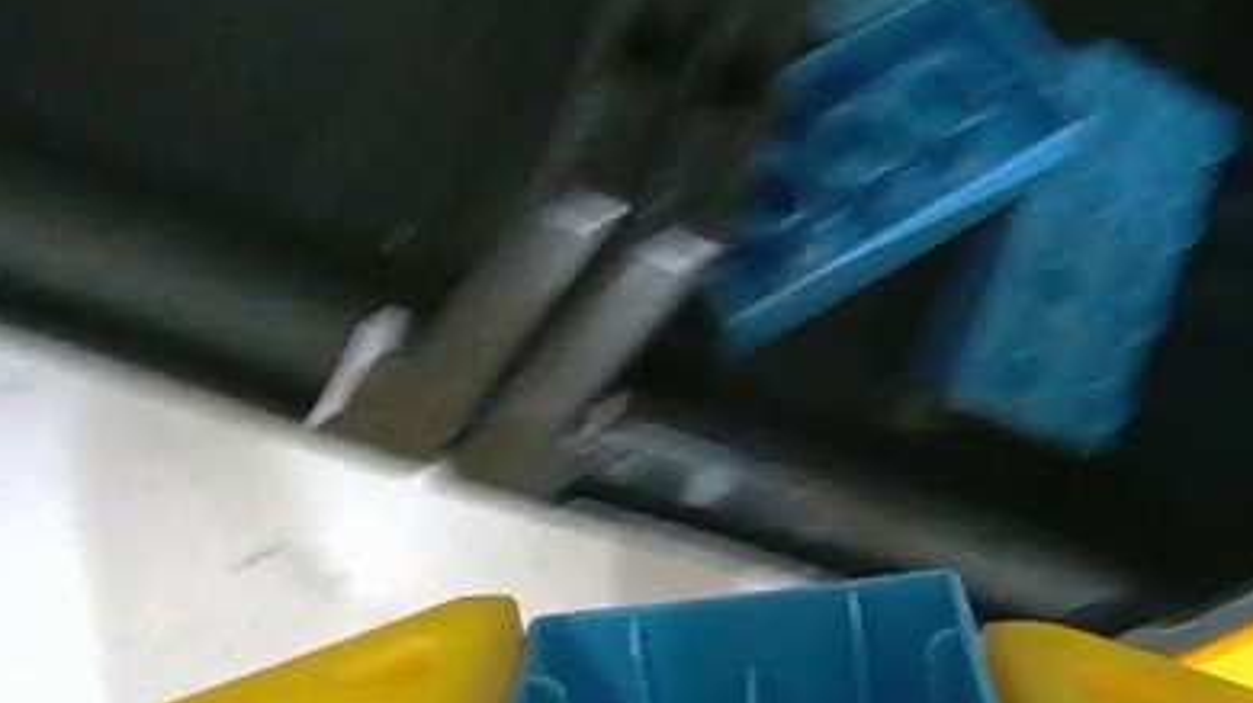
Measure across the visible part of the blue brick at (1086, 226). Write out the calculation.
Actual span ≈ 6.5 cm
Opposite edges: (1009, 429), (1149, 66)
Apparent span = √((1149 - 1009)² + (429 - 66)²) = 389 px
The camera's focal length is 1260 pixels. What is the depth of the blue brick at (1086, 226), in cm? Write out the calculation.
Depth = focal length × actual span / apparent span = 1260 × 6.5 / 389 = 21.1 cm
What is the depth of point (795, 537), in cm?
18.2
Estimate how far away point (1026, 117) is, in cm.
19.4
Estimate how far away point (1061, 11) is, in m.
0.228
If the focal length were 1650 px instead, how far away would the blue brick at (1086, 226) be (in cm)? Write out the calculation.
Depth = focal length × actual span / apparent span = 1650 × 6.5 / 389 = 27.6 cm
